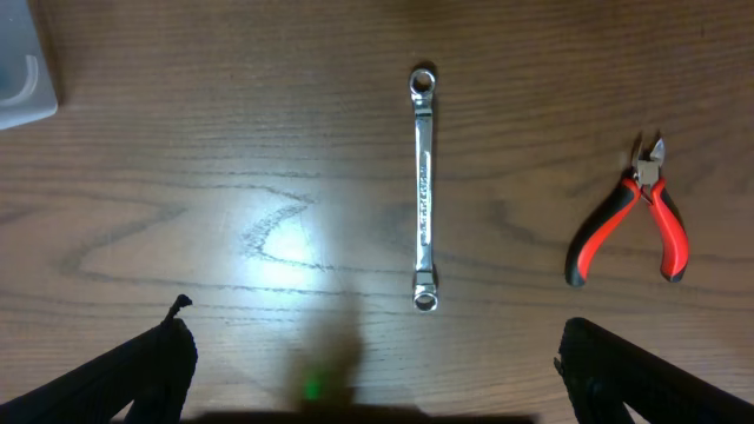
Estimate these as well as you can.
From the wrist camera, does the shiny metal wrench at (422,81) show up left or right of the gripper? Right
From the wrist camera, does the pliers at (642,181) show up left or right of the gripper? Right
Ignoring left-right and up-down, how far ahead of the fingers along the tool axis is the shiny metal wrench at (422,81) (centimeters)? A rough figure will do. Approximately 17 centimeters
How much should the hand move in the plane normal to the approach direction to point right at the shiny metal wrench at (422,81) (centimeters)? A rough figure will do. 3 centimeters to the right and 5 centimeters up
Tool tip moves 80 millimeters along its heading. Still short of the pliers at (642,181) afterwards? Yes
